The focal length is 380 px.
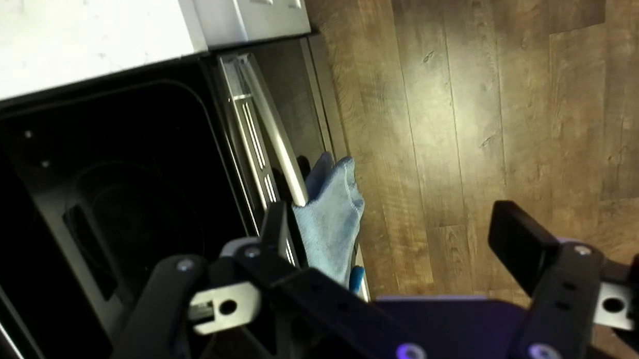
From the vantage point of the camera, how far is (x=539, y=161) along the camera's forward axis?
1340 millimetres

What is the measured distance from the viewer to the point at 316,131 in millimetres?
1023

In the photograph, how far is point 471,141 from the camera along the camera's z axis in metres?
1.36

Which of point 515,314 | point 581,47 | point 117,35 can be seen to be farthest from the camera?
point 581,47

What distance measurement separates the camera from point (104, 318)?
0.70 meters

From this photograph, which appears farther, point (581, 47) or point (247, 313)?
point (581, 47)

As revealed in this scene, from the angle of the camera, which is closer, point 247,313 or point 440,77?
point 247,313

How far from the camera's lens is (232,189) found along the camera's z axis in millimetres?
538

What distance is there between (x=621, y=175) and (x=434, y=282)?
779 mm

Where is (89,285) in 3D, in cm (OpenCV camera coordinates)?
(-41.1, 19.1, 67.7)

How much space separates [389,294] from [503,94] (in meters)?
0.95

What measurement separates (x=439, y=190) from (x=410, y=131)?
0.26 m

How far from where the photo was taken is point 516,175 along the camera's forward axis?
1374 millimetres

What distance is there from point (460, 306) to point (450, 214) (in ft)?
4.82

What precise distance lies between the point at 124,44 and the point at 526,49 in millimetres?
1192

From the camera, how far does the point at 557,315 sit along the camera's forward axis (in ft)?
0.27

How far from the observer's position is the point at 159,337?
3.24 inches

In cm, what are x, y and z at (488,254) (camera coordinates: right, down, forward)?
(68.0, 30.2, 151.7)

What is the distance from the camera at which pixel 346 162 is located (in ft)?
2.70

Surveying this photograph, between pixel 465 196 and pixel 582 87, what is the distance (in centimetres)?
51.3

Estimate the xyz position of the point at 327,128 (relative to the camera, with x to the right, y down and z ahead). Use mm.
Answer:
(25, -158, 1174)

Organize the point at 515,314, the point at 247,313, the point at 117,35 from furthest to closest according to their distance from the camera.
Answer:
the point at 117,35
the point at 247,313
the point at 515,314

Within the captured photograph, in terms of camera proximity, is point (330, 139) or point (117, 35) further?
point (330, 139)
